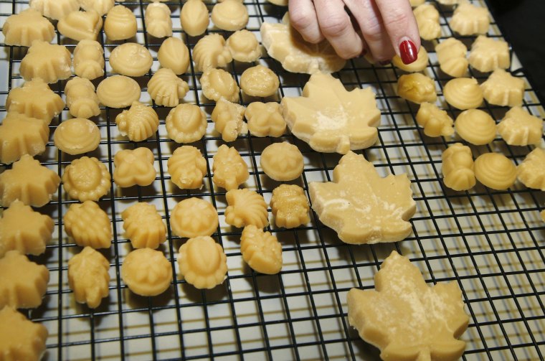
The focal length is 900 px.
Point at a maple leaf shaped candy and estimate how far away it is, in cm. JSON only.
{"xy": [364, 203], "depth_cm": 49.7}
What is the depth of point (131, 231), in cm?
47.1
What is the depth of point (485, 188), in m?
0.54
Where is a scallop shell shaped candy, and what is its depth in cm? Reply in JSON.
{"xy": [495, 171], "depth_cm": 52.8}
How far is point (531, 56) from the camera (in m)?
0.60
